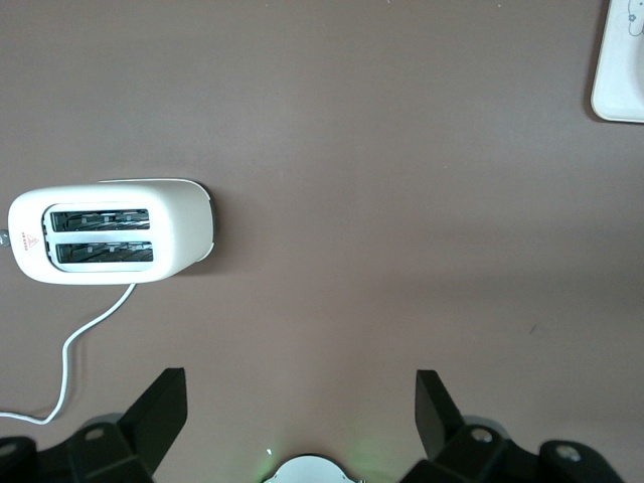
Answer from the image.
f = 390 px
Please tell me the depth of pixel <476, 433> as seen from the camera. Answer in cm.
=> Somewhere near 10.3 centimeters.
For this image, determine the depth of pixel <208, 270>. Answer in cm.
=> 65.8 centimeters, roughly.
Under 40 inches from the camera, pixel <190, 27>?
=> yes
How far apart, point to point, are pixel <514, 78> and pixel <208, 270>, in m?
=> My estimate is 0.571 meters.
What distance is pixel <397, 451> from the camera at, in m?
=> I'd estimate 0.702 meters.
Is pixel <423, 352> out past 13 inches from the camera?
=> yes
